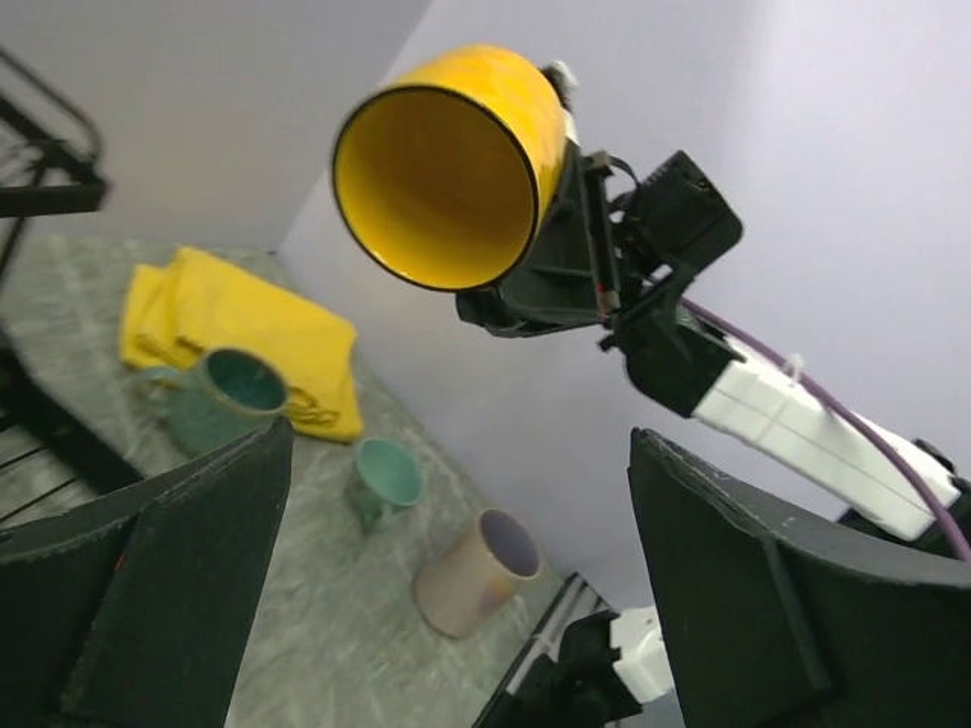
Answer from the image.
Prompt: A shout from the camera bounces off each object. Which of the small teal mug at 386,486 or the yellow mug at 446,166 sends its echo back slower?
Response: the small teal mug

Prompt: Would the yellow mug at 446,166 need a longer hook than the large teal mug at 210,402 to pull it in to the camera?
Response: no

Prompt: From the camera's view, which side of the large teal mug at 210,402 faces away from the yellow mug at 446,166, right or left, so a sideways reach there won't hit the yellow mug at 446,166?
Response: left

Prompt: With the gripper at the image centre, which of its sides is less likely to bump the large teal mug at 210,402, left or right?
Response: right

